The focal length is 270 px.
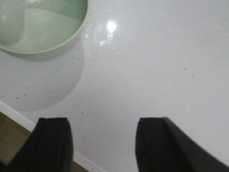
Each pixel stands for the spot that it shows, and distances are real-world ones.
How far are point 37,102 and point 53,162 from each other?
0.24m

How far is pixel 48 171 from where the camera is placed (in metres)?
0.08

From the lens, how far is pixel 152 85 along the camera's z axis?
13.46 inches

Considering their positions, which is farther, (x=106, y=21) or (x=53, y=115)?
(x=106, y=21)

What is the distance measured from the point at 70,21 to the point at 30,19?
53mm

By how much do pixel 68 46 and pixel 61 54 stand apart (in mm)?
40

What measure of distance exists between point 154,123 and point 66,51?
0.25m

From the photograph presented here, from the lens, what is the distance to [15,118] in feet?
1.02

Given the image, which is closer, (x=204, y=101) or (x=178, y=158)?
(x=178, y=158)

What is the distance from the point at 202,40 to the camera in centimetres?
37.3

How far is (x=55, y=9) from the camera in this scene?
35.2 centimetres

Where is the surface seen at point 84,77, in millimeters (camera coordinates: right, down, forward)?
(-37, -11, 335)

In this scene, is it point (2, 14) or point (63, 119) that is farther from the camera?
point (2, 14)

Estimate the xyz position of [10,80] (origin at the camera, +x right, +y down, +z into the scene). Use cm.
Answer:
(-12.9, -0.6, 32.3)

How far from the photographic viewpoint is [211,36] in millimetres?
377

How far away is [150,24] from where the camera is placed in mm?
374

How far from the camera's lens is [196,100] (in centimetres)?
34.1
